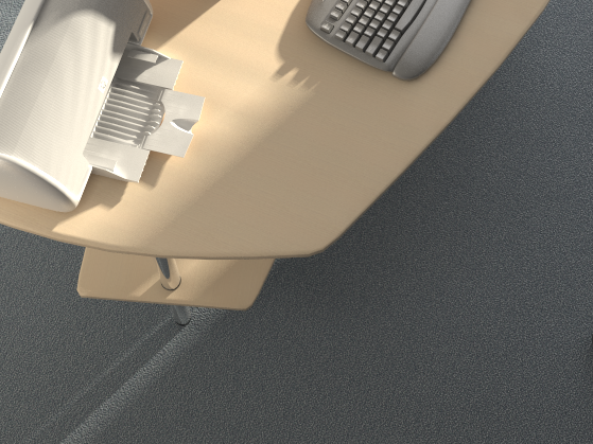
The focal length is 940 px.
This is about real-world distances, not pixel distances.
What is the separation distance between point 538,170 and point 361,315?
62 cm

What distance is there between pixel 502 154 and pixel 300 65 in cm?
93

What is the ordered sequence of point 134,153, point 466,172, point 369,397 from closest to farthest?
1. point 134,153
2. point 369,397
3. point 466,172

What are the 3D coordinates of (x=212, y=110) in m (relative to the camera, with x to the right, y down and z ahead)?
(-0.15, -0.20, 1.71)

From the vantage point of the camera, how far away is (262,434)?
2212mm

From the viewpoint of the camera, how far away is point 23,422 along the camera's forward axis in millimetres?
2212

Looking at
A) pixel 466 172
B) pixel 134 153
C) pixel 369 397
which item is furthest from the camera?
pixel 466 172

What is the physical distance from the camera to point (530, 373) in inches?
89.7

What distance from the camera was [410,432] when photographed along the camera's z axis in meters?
2.22

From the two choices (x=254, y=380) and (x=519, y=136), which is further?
(x=519, y=136)

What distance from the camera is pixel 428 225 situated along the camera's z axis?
242 cm

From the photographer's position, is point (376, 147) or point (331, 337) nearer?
point (376, 147)

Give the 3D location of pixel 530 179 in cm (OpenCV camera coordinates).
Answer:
(61, -11, 247)

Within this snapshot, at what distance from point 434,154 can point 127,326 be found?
0.91 meters

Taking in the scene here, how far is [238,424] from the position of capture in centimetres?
222

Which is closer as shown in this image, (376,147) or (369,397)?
(376,147)

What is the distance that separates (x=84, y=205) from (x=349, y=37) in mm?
575

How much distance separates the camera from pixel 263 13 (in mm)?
1789

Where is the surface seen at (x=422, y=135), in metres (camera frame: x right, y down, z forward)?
(0.23, -0.16, 1.69)

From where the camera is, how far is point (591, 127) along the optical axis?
2.53 metres

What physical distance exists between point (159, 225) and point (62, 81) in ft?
0.97

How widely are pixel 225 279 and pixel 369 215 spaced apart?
523 mm

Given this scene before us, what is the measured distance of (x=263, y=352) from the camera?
90.0 inches
